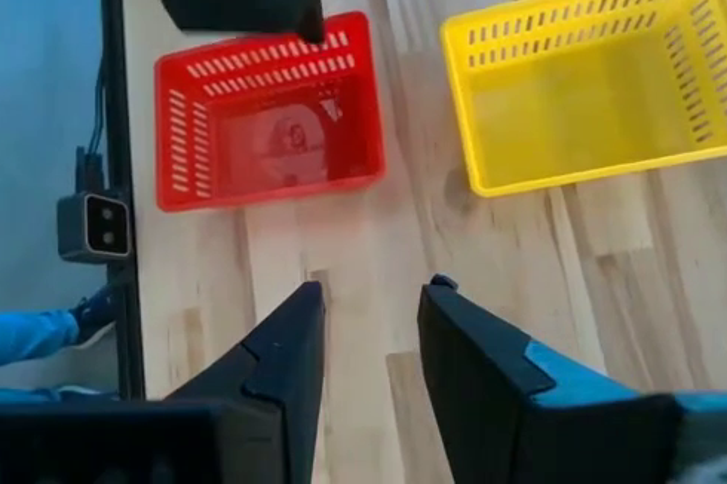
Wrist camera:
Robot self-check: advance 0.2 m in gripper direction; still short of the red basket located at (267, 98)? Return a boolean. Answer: true
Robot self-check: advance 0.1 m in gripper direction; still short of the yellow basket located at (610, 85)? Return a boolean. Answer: true
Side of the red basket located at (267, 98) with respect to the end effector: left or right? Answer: I'm going with left.
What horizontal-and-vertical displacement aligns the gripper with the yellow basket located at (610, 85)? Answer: You'd go 0.175 m right and 0.027 m up.
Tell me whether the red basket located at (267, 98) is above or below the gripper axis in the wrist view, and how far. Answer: 0.012 m up.
